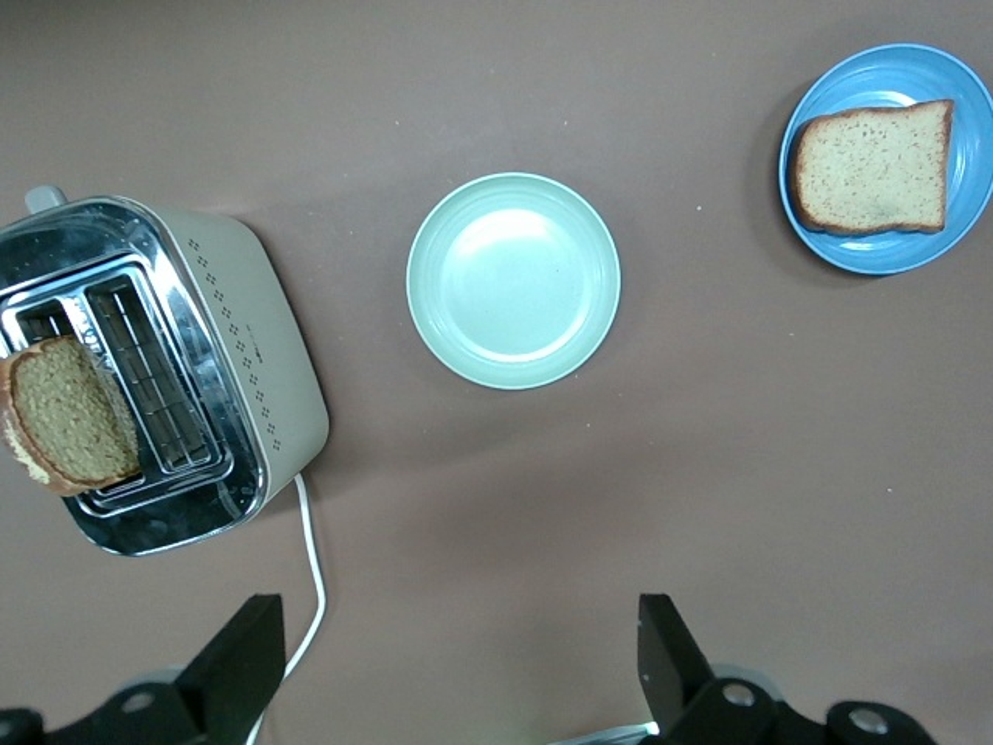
In the image, the mint-green plate at (512, 267) is, relative to the bread at (67, 426), on the right.
The side of the image the bread at (67, 426) must move toward to reach the blue plate at (894, 73) is the right.
The way the mint-green plate at (512, 267) must go, vertically in the frame, to land at the blue plate at (894, 73) is up.
Looking at the image, the bread at (67, 426) is positioned relative to the blue plate at (894, 73) in this vertical direction: down.
